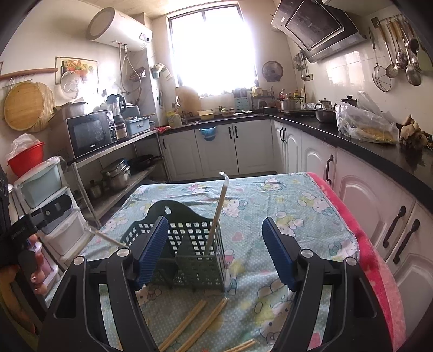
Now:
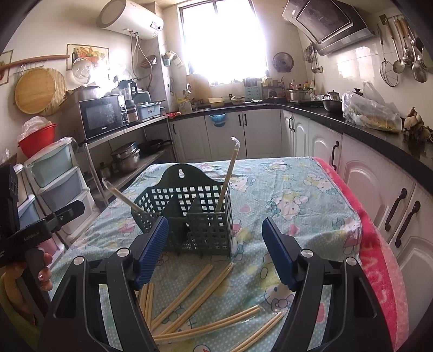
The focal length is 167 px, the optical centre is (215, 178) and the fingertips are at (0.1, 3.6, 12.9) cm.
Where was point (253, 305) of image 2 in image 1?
[248, 339]
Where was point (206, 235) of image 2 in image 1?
[198, 270]
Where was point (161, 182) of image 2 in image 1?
[148, 217]
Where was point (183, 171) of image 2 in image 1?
[169, 207]
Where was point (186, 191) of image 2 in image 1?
[174, 227]
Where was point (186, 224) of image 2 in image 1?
[176, 263]
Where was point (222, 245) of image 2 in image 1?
[214, 281]
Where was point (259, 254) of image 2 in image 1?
[253, 288]
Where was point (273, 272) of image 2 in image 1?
[268, 305]
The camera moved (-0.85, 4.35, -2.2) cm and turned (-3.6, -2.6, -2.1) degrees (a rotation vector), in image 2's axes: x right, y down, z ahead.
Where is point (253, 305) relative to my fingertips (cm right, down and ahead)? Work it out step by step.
In image 1: (248, 339)
Lens distortion: too large to triangulate
Depth ~ 19.1 cm
Right of the camera ~ 5.8 cm
Down from the camera ~ 19.1 cm
Offset = (right, down, depth) - fingertips = (5.8, 19.1, 19.1) - (0.1, 3.6, 12.9) = (5.7, 15.5, 6.2) cm
Would the fingertips close on that exact spot? no
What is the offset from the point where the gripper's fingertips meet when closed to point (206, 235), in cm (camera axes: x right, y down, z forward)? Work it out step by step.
In image 1: (198, 270)
Lens distortion: too large to triangulate
Depth ~ 27.1 cm
Right of the camera ~ -1.4 cm
Down from the camera ~ 9.8 cm
Offset = (right, down, depth) - fingertips = (-1.4, 9.8, 27.1) - (0.1, 3.6, 12.9) = (-1.5, 6.2, 14.2) cm
Would the fingertips close on that exact spot? no
